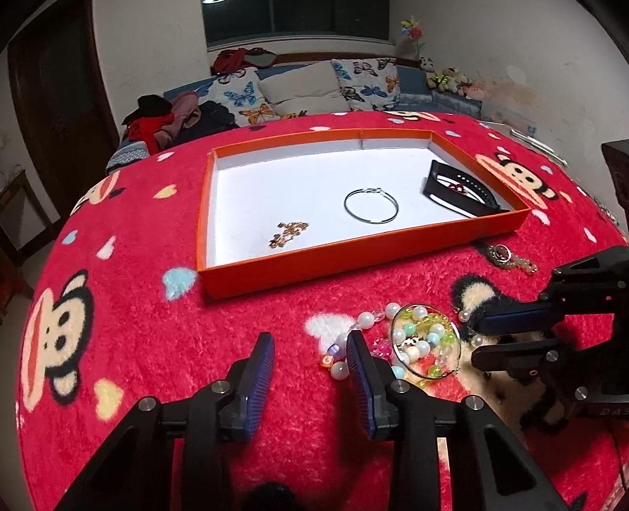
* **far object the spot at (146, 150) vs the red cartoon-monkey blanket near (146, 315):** spot at (146, 150)
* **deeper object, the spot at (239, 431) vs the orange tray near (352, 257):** orange tray near (352, 257)
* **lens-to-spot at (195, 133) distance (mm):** 1133
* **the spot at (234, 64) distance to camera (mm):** 1339
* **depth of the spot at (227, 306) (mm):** 154
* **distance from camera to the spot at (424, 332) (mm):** 132
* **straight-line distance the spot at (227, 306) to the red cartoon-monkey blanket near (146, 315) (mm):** 65
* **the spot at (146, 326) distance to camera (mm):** 142
